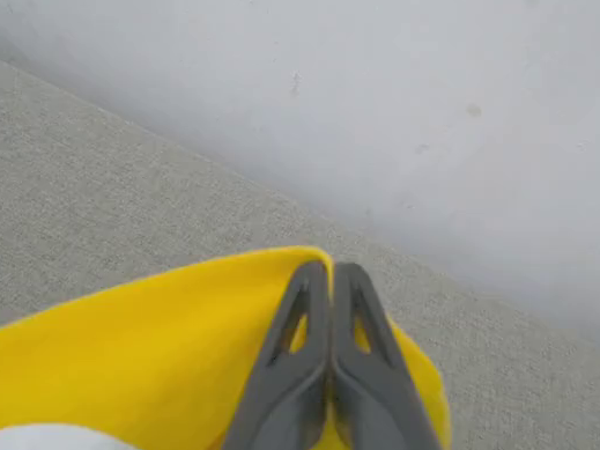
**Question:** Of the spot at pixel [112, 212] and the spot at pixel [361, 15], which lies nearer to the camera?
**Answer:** The spot at pixel [112, 212] is closer to the camera.

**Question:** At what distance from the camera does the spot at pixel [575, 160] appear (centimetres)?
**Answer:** About 38.7 centimeters from the camera.

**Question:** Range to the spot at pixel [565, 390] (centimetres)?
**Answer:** 31.5 centimeters or so.

